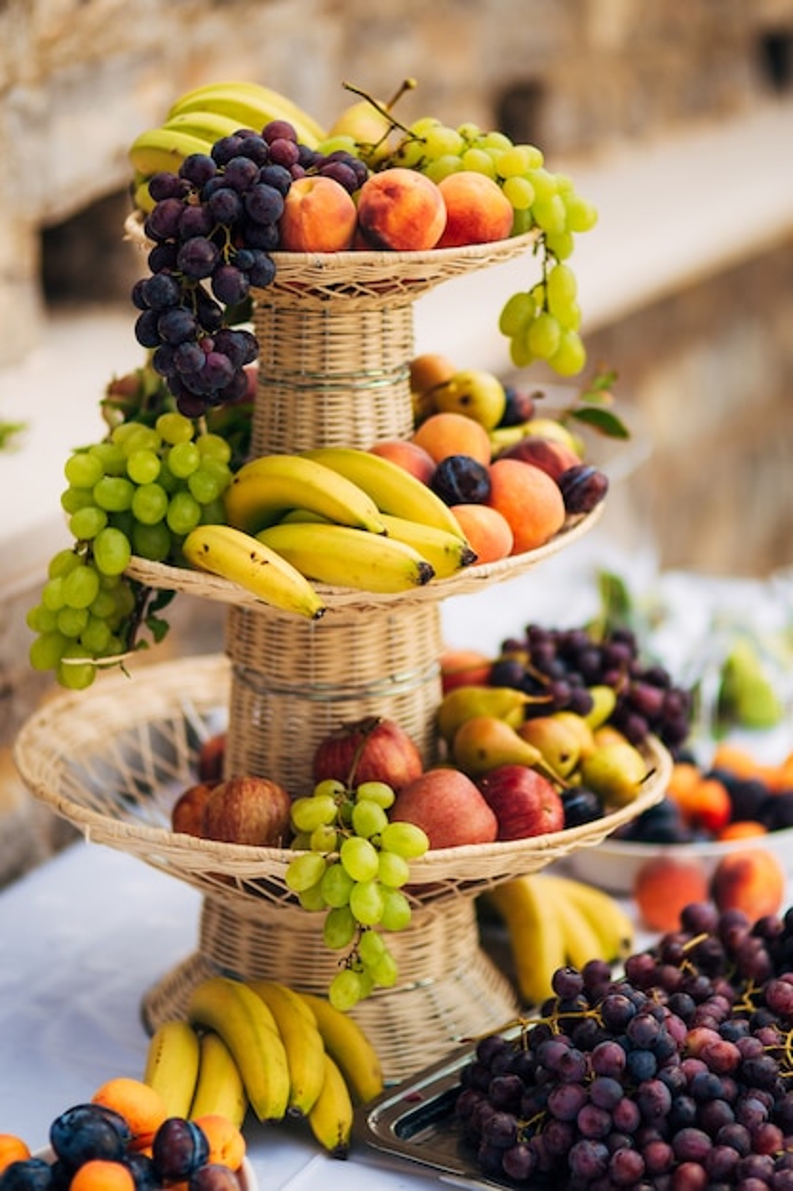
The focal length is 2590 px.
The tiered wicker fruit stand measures 0.47 metres across.
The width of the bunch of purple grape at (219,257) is 0.09 metres.
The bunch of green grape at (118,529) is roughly 0.09 metres across.
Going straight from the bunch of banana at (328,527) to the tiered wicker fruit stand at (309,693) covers 0.21 metres.
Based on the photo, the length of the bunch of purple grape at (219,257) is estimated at 0.19 metres.
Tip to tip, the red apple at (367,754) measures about 0.08 metres.
